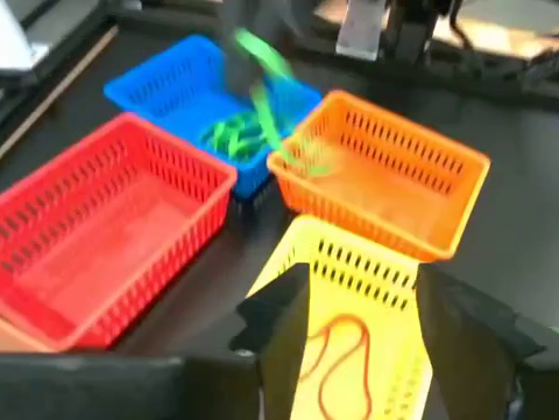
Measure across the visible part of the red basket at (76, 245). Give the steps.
Physical size ≈ 15.3 cm
Opposite edges: (4, 315), (172, 136)
Size in pixels = √((172 - 4)² + (315 - 136)²) = 245 px
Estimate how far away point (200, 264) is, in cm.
29.3
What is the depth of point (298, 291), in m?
0.085
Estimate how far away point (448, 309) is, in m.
0.082
